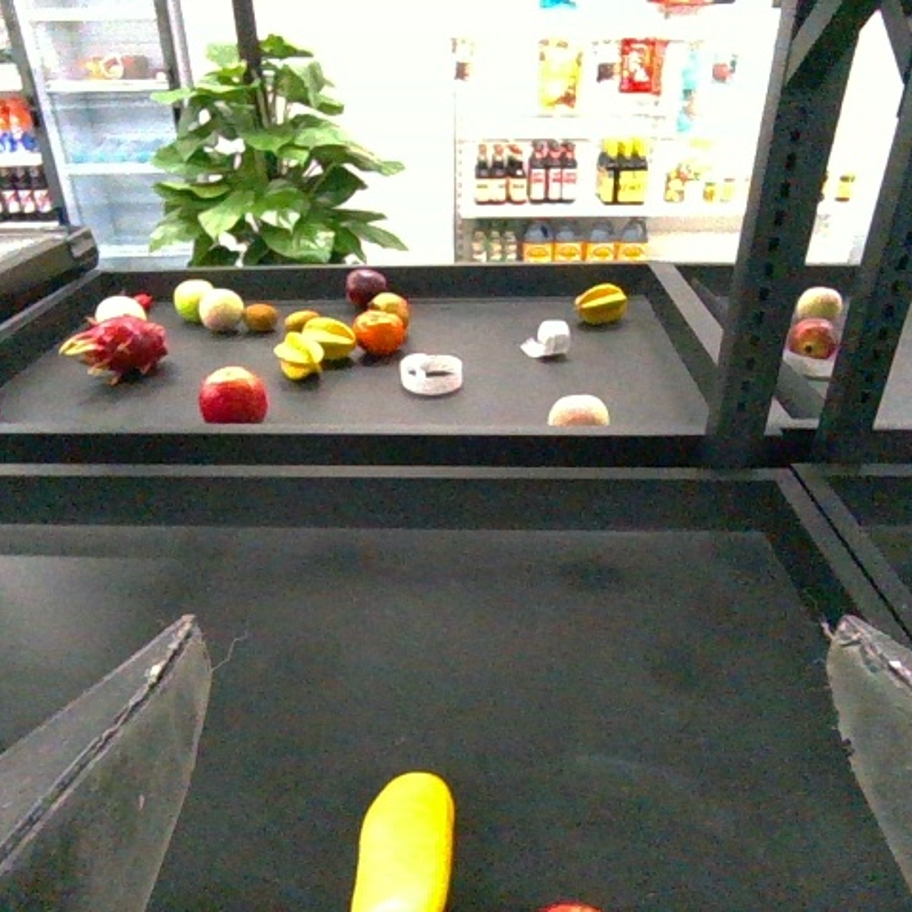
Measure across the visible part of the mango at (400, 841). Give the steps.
True size ≈ 6.1 cm
Endpoints: (360, 839), (453, 845)
Size in the image = √((453 - 360)² + (845 - 839)²) = 93 px
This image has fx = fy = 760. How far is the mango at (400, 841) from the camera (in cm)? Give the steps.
Distance from the camera = focal length × true size / size in the image = 760 × 6.1 / 93 = 49.8 cm
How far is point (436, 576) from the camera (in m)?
0.783
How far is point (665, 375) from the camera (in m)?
1.175
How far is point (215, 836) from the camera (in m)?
0.538
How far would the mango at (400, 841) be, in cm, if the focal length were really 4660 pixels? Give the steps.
Distance from the camera = focal length × true size / size in the image = 4660 × 6.1 / 93 = 305.7 cm
